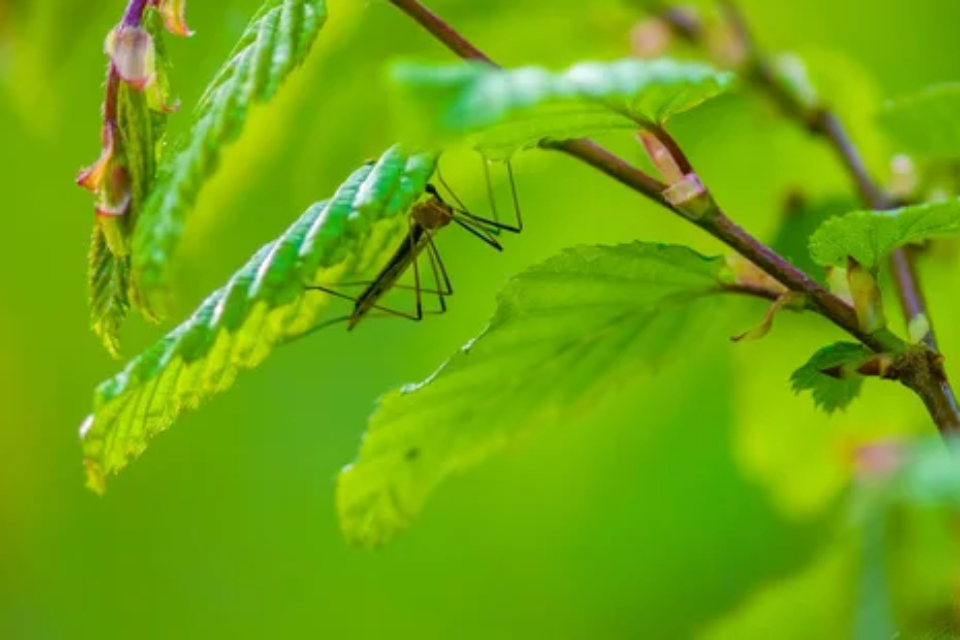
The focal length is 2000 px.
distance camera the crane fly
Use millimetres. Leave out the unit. 253
